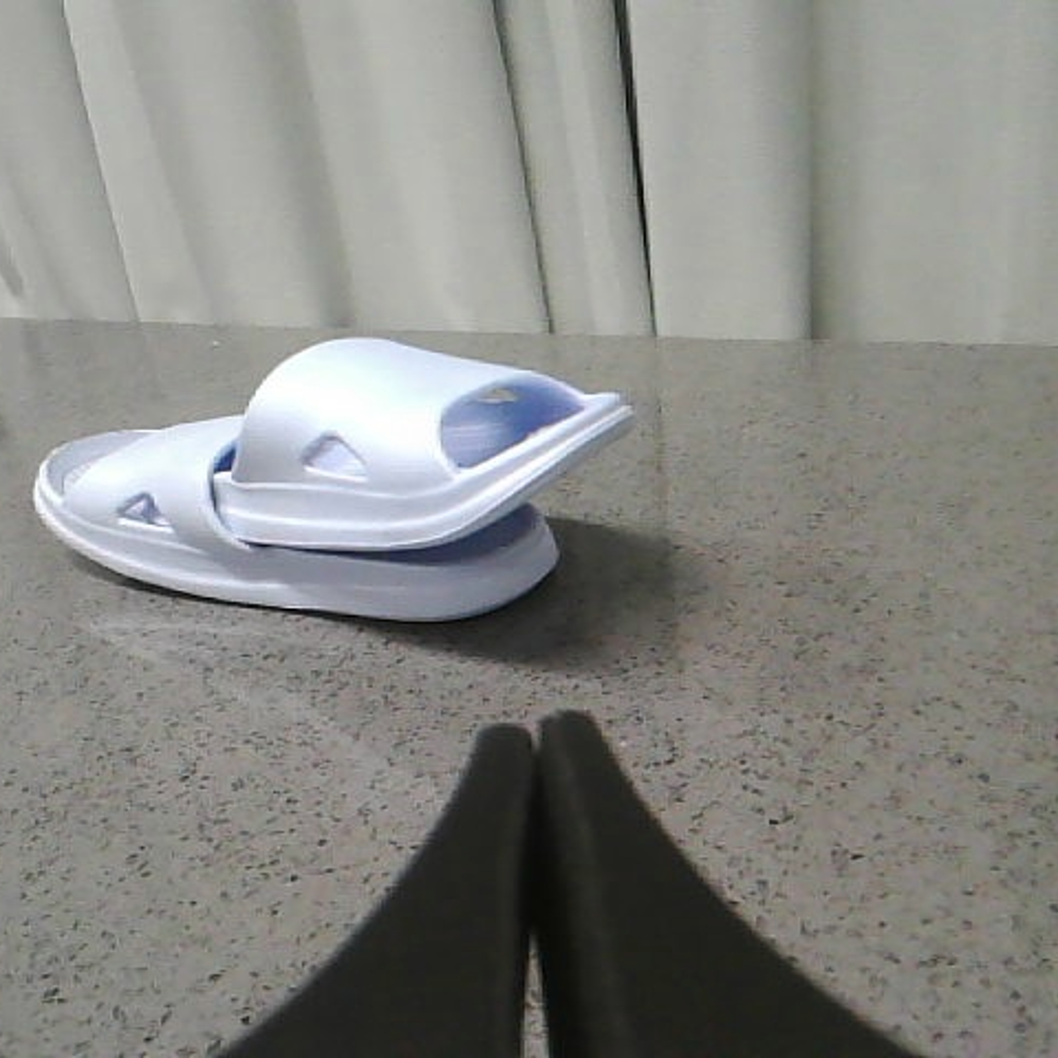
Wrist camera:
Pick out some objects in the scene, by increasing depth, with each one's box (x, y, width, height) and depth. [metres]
- white slipper: [214, 337, 419, 214], 0.353 m
- white slipper: [33, 417, 525, 205], 0.440 m

